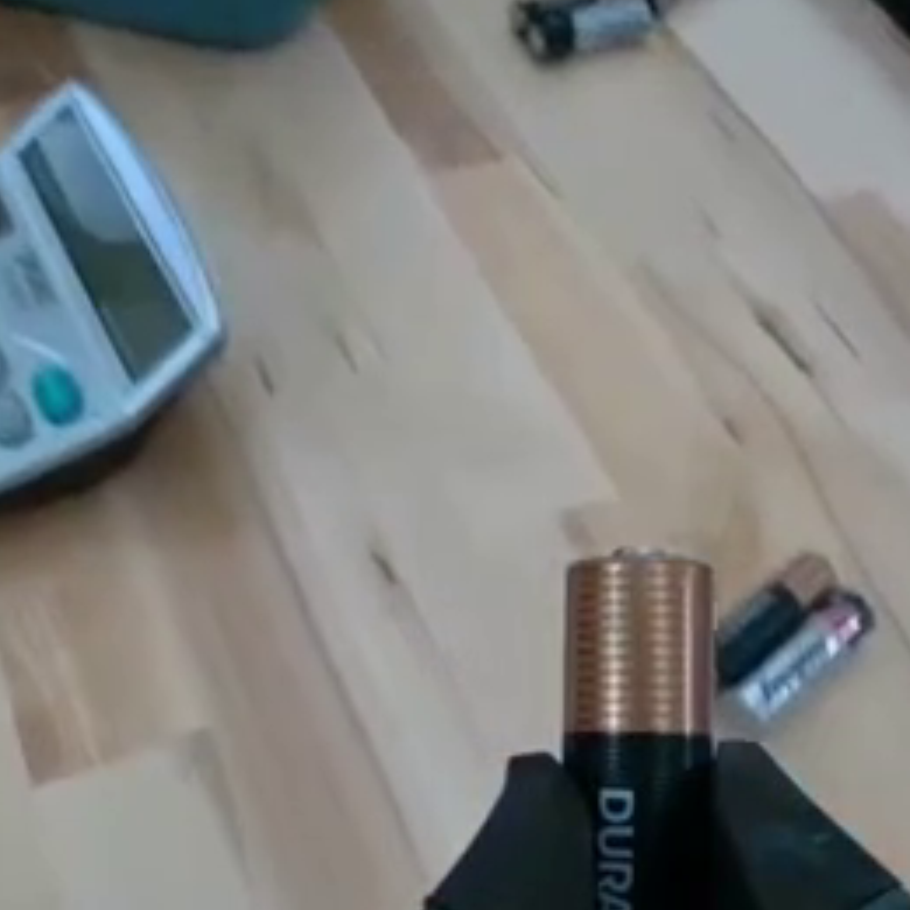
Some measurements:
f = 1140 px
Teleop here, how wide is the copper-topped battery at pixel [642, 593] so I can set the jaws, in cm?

About 1.3 cm, judging by the image.

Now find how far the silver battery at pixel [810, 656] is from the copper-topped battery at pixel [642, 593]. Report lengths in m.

That's roughly 0.198 m.

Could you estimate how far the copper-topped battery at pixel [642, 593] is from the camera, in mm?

It's about 104 mm away.

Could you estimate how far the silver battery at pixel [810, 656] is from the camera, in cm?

The camera is 28.9 cm from the silver battery at pixel [810, 656].

